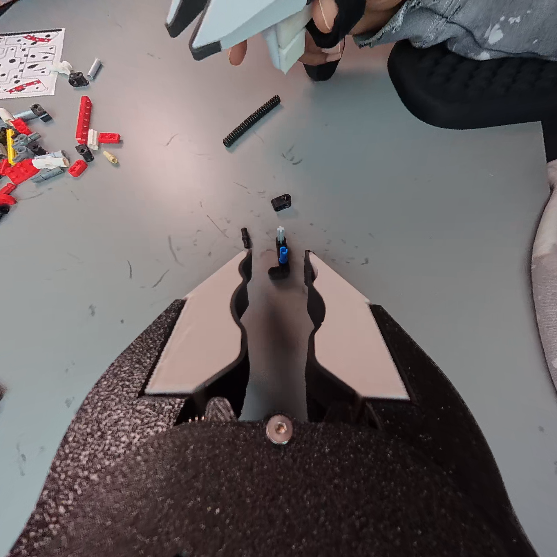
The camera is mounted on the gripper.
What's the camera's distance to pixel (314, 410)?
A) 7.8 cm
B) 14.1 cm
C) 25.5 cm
B
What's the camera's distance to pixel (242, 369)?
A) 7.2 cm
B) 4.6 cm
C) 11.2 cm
A
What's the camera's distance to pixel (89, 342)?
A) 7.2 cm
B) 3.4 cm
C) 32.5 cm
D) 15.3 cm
D
